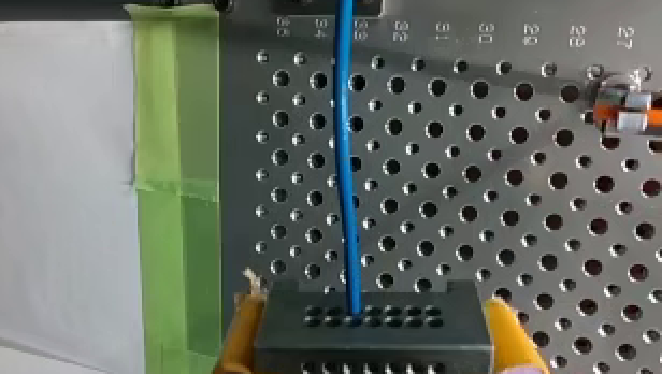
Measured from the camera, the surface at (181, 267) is 37.0 cm away.
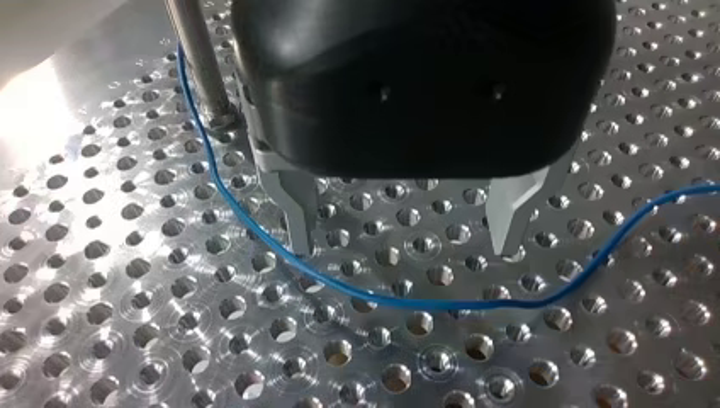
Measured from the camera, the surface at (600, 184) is 20.4 cm away.
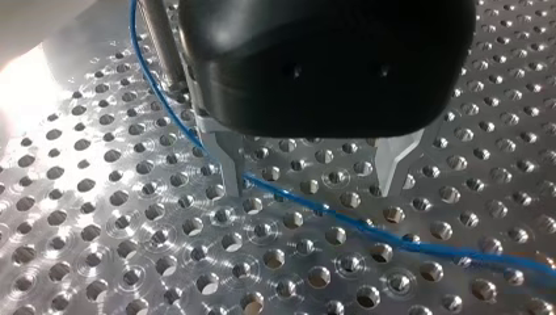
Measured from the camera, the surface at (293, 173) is 19.3 cm away.
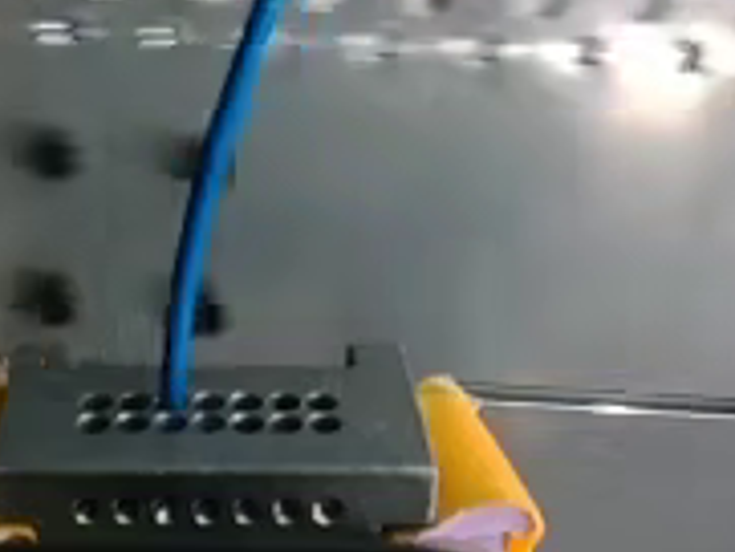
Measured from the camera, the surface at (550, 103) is 24.3 cm away.
